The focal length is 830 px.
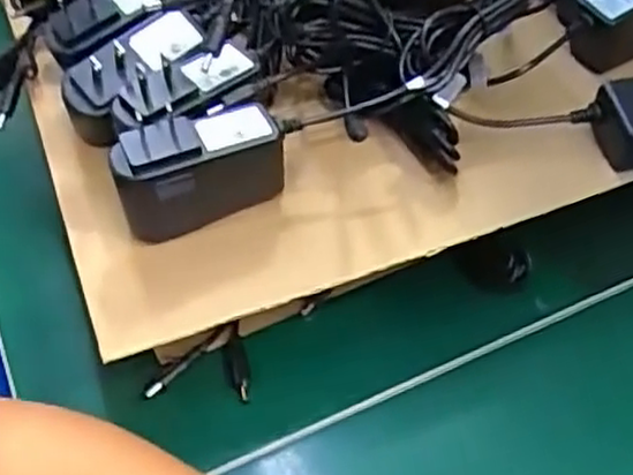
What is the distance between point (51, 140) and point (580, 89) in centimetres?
28.0

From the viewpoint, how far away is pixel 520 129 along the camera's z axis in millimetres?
398

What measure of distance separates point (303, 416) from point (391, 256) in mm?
87

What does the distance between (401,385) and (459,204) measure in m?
0.091

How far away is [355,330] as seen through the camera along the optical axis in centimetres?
41.5

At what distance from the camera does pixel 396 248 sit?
0.365 m

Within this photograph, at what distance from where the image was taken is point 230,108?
372mm

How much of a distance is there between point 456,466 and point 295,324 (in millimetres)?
105

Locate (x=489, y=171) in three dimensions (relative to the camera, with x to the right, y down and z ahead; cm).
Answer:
(8.2, -3.1, 39.1)

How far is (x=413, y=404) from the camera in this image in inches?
15.55

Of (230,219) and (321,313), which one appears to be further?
(321,313)

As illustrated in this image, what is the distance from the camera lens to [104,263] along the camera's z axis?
36.8 cm

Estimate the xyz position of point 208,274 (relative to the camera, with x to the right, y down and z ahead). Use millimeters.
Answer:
(-47, 16, 362)

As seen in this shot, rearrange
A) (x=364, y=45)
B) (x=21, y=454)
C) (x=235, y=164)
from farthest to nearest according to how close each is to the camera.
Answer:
1. (x=364, y=45)
2. (x=235, y=164)
3. (x=21, y=454)

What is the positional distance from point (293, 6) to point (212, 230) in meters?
0.111

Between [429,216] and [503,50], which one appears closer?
[429,216]

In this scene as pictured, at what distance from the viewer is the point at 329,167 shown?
1.322 ft

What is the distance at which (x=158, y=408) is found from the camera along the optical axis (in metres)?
0.393

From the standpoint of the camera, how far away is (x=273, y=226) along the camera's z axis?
379 mm

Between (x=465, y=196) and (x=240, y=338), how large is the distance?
0.131m

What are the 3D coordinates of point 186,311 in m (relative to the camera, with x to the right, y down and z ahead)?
(-0.054, 0.031, 0.347)

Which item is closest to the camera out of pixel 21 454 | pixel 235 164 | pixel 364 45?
pixel 21 454
